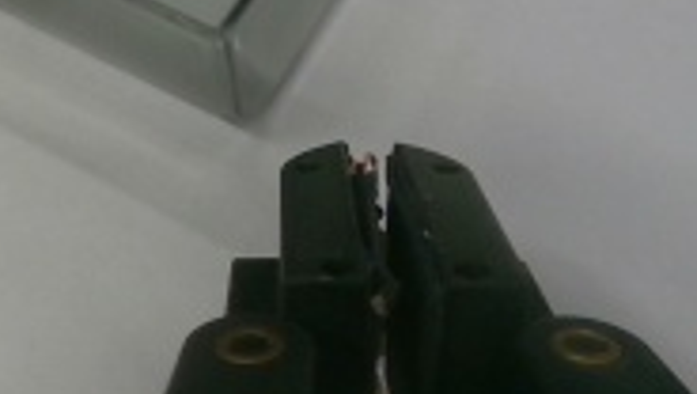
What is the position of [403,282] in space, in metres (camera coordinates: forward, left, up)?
(0.086, -0.005, -0.009)

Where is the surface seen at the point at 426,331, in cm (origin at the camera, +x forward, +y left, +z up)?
(7.8, -0.7, -1.3)

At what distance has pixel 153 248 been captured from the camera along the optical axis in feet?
0.55

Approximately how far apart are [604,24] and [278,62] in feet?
0.25

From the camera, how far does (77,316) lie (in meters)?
0.16

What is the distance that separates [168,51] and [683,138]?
4.37 inches

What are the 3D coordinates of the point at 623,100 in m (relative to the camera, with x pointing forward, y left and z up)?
(0.185, -0.060, 0.021)

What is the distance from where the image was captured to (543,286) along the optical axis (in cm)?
16.9

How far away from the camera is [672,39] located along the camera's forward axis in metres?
0.19

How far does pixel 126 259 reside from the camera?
0.17 metres

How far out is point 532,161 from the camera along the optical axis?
17.9 cm

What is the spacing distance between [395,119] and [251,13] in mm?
51

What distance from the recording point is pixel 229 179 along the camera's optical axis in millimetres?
174

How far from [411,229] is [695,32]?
135 mm

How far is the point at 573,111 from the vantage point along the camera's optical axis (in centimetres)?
18.4

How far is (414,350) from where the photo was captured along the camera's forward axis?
81 mm

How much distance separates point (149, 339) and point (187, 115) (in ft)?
0.16

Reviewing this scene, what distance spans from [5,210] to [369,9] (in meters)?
0.09
